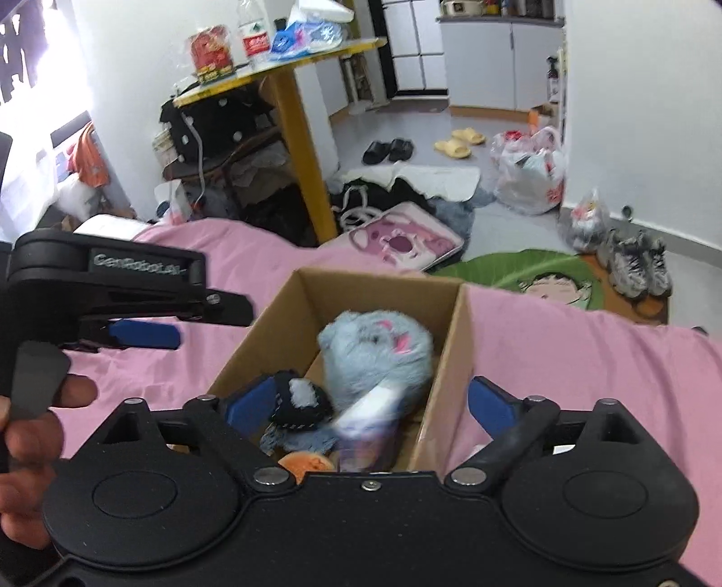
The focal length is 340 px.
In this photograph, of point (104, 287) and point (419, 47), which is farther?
point (419, 47)

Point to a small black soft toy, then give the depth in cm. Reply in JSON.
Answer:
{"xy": [298, 402], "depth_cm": 24.4}

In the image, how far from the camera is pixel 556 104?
1.051m

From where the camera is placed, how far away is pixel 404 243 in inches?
39.07

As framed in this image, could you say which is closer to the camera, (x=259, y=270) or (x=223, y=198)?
(x=259, y=270)

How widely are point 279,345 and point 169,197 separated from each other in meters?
1.085

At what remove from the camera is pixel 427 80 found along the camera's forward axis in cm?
238.0

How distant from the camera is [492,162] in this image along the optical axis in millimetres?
1457

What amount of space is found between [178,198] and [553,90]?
150.1cm

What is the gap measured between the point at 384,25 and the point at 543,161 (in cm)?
216.7

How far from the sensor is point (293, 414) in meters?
0.239

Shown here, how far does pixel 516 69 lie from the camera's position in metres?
1.604

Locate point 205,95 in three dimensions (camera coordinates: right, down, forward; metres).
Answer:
(-0.325, -0.401, 0.516)

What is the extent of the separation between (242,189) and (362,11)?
6.926 ft

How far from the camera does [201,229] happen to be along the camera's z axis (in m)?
0.524

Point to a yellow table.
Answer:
(289, 72)

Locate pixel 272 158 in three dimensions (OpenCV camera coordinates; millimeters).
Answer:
(-441, -632, 1384)

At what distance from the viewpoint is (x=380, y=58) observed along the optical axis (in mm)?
2365

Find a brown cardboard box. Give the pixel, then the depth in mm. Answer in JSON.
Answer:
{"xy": [451, 343], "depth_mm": 197}
